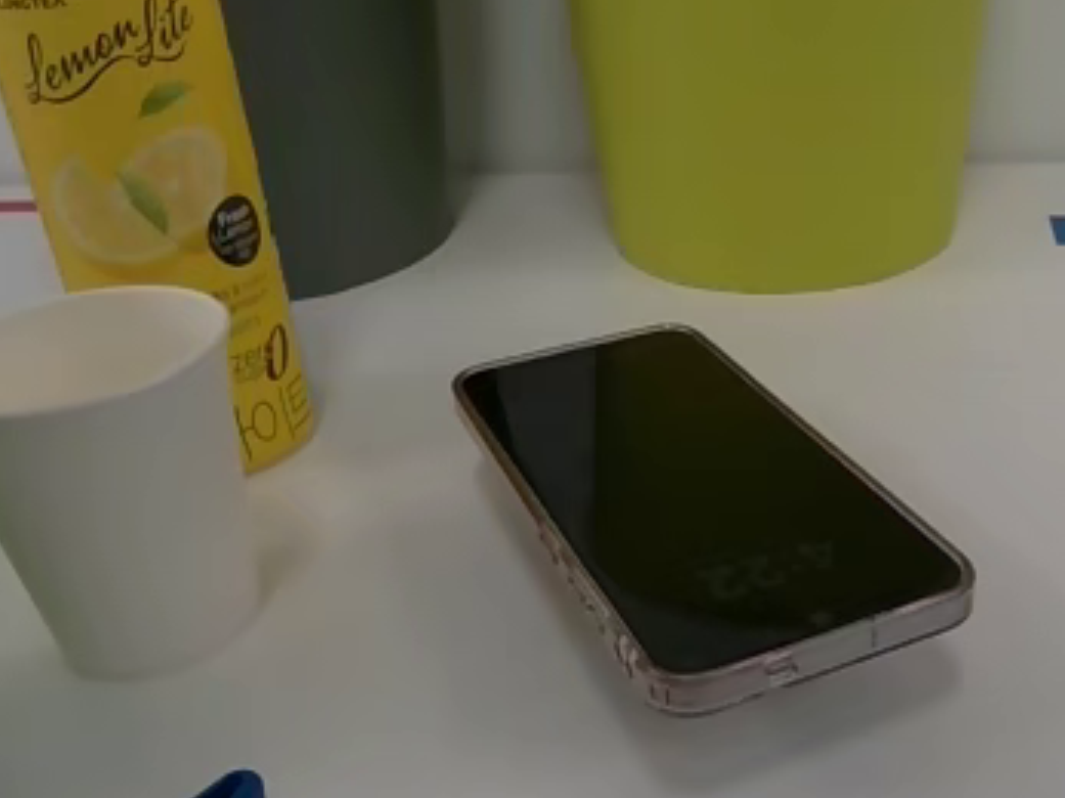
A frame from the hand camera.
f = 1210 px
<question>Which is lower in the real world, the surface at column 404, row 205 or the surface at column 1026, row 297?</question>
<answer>the surface at column 1026, row 297</answer>
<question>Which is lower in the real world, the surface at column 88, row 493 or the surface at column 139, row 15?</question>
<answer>the surface at column 88, row 493</answer>
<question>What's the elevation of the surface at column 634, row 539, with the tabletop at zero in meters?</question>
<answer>0.039 m</answer>
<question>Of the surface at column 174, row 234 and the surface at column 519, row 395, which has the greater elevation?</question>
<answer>the surface at column 174, row 234</answer>
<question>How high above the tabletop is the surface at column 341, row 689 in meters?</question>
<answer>0.000 m</answer>
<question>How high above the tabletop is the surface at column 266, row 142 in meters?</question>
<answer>0.070 m</answer>
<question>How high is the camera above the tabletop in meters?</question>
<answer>0.199 m</answer>
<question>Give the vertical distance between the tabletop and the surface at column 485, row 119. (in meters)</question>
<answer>0.030 m</answer>
